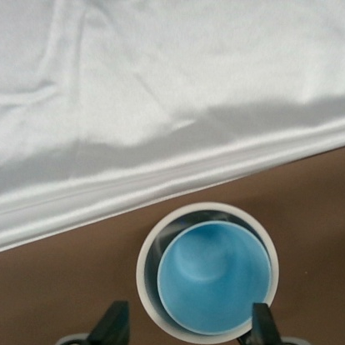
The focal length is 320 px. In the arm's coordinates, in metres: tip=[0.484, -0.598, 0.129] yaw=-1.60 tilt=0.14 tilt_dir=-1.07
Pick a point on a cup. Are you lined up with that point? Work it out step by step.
Cup: at (212, 277)
Spot straight below the gripper: (184, 282)
Error right in the picture: about 0.024 m
Error up in the picture: about 0.000 m
Picture right, in the arm's axes = (cos(yaw), sin(yaw)) = (cos(-1.60), sin(-1.60)) = (-0.029, -1.000)
Picture up, in the arm's axes = (-sin(yaw), cos(yaw)) = (1.000, -0.029)
Move = error right * picture right + error up * picture up = 0.024 * (-0.029, -1.000) + 0.000 * (1.000, -0.029) = (-0.001, -0.024) m
Goal = tip + move = (0.484, -0.598) + (-0.001, -0.024) = (0.483, -0.622) m
Length of the move = sqrt((-0.001)^2 + (-0.024)^2) = 0.024 m
Lined up (within 0.02 m)? 0.024 >= 0.02, so no
